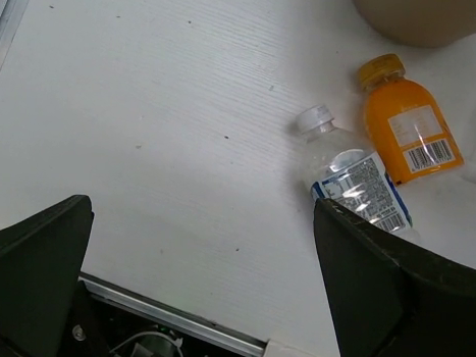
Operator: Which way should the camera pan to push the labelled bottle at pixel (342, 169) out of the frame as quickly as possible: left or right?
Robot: left
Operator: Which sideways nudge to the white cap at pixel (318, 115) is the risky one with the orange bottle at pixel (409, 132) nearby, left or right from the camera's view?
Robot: right
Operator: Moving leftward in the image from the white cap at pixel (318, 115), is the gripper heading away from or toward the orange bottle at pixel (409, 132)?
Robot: away from
